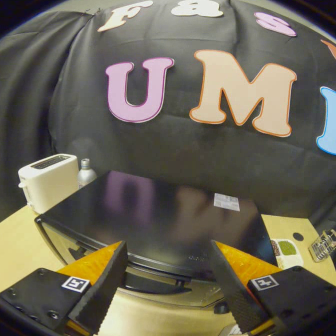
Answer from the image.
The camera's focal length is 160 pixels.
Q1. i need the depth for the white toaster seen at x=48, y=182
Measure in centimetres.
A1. It's roughly 41.0 centimetres from the lens.

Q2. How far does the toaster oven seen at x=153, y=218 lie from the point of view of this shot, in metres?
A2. 0.222 metres or so.

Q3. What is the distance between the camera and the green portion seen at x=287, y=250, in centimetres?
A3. The camera is 34.1 centimetres from the green portion seen at x=287, y=250.

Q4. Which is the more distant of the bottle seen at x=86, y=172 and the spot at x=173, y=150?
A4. It would be the spot at x=173, y=150.

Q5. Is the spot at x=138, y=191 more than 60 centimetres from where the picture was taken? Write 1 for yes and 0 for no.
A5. 0

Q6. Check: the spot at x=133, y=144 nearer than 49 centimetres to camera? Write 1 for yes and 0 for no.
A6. 0

